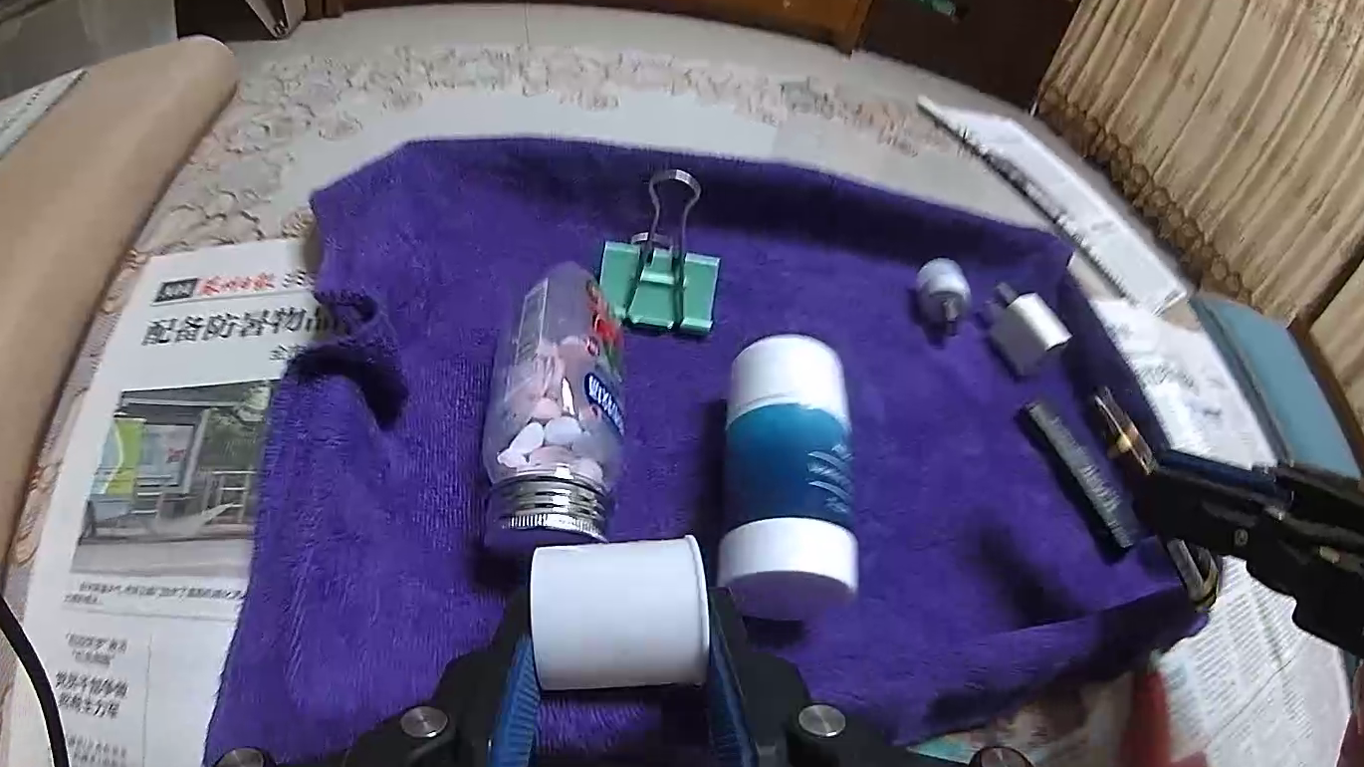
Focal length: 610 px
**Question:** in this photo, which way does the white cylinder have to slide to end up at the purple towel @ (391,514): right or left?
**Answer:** left

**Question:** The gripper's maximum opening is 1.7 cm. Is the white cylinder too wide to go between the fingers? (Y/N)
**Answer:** Y

